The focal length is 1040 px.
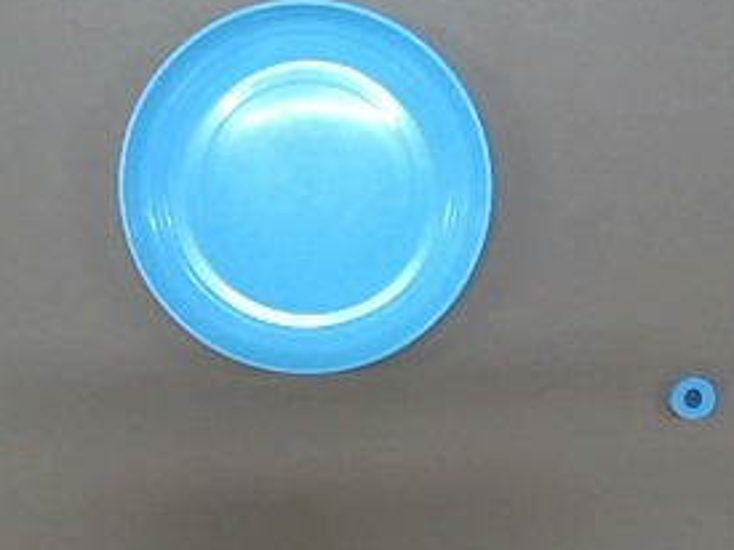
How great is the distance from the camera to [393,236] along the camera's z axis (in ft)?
1.879

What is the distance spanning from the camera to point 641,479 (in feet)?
1.962

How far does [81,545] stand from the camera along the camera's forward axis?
594 mm

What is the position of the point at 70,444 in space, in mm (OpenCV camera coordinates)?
(-170, 97, 587)

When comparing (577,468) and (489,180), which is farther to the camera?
(577,468)

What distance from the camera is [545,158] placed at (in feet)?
1.887

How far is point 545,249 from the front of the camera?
1.907 ft

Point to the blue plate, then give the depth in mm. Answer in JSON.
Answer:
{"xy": [308, 185], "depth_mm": 569}

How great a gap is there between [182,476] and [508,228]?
23.3 centimetres

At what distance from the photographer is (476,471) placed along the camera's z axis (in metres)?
0.595

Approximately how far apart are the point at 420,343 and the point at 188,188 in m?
0.155

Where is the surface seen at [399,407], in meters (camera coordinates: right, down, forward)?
(0.018, 0.076, 0.589)

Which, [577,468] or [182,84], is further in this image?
[577,468]

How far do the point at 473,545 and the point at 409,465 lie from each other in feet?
0.202

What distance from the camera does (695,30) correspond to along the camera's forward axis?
22.38 inches

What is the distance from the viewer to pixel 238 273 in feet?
1.876

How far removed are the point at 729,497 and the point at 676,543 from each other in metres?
0.041
